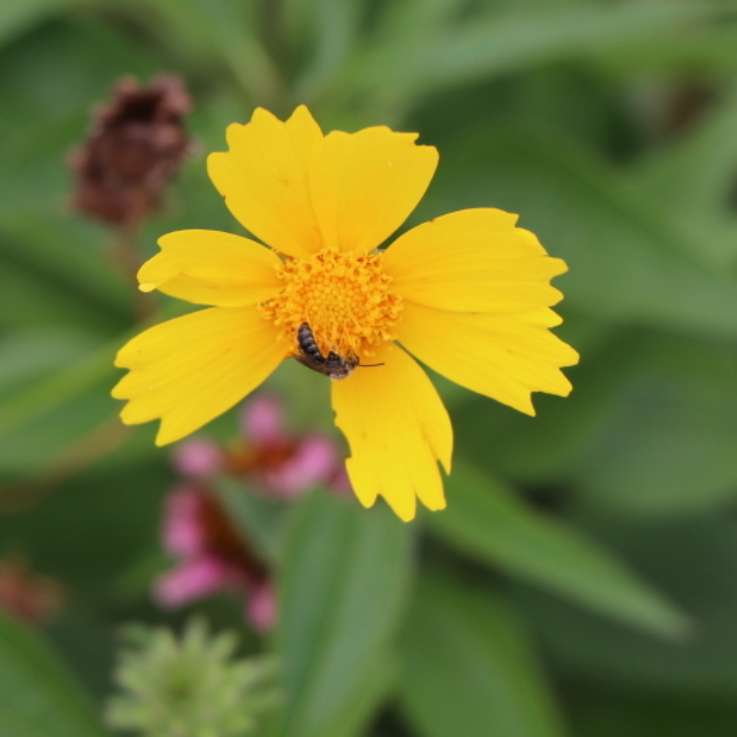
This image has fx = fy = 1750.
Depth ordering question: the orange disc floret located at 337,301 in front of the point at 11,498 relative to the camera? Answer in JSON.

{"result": true}

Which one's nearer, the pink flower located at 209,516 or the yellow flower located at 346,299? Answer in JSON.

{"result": "yellow flower"}

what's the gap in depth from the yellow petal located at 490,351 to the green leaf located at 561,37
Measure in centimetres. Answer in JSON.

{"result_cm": 5.7}

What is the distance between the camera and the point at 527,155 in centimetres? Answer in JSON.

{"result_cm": 23.2}

